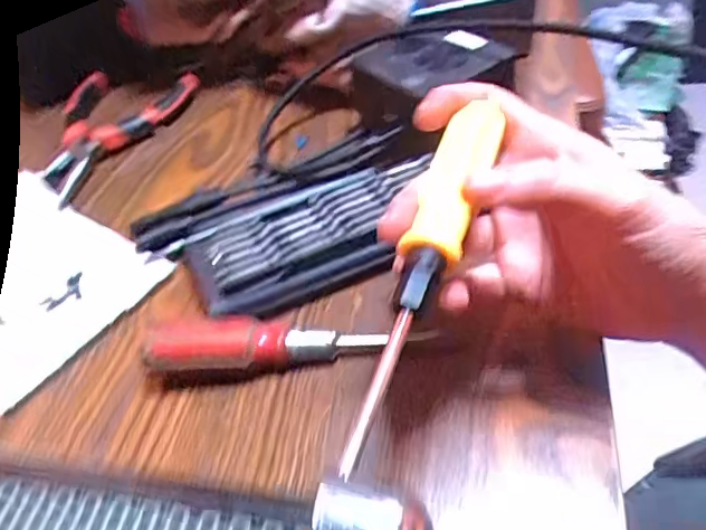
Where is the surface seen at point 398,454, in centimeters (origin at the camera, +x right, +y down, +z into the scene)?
(1.8, 7.5, 24.6)

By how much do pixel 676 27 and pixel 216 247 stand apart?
4.359 feet

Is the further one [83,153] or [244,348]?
[83,153]

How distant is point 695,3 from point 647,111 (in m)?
0.23

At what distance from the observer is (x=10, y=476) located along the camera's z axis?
0.469 ft

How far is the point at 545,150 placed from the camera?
0.743ft

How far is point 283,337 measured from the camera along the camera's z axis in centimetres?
27.4

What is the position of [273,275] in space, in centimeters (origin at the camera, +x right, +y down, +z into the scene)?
(-3.9, 0.5, 30.5)

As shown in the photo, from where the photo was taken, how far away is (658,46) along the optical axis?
1327 mm

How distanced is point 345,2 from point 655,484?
0.42 meters

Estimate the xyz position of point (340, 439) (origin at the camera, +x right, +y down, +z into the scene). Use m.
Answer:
(-0.005, 0.070, 0.251)

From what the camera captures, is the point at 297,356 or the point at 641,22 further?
the point at 641,22

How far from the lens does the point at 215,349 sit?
266 millimetres

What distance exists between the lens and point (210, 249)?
323mm

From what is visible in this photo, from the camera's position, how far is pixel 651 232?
0.666 feet

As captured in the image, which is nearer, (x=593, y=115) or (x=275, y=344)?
(x=275, y=344)

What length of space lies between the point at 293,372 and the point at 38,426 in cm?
11.3

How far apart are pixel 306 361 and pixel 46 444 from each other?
116mm

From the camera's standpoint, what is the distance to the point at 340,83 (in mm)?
428

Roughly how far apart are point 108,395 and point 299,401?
8.8cm

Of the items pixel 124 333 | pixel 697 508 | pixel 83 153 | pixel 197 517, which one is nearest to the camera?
pixel 197 517

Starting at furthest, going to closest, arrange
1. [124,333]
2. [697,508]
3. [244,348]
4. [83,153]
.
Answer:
1. [697,508]
2. [83,153]
3. [124,333]
4. [244,348]

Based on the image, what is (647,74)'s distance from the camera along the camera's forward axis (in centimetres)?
135.2
